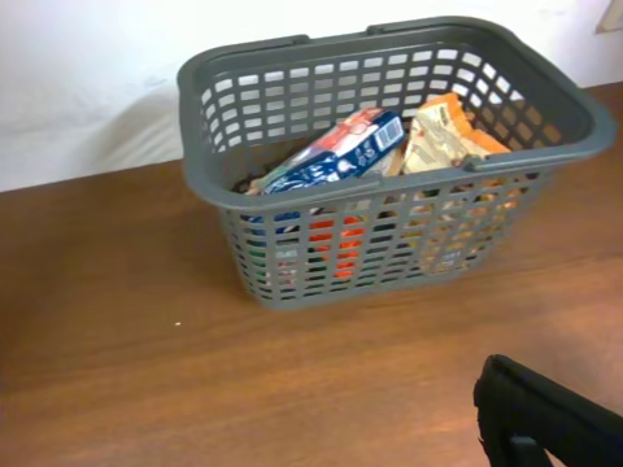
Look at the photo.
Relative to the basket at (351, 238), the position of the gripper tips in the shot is lower.
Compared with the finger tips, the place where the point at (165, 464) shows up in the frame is lower.
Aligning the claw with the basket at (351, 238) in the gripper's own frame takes 3.7 in to the right and 5.3 in down.
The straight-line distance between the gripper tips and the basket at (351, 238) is 14.8 in.
